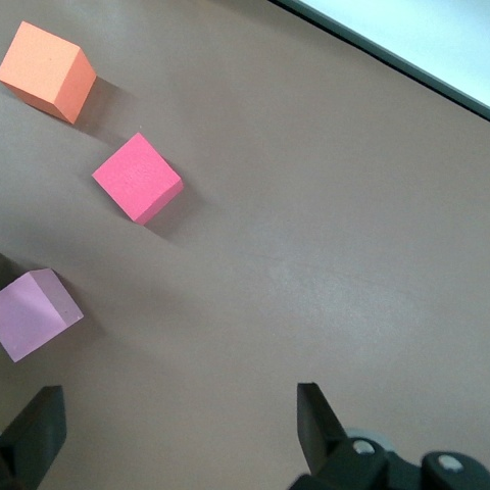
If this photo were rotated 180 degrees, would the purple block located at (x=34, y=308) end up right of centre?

Yes.

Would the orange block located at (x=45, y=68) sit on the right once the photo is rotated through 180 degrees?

Yes.

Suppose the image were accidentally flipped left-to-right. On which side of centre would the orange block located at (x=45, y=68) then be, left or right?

Right.

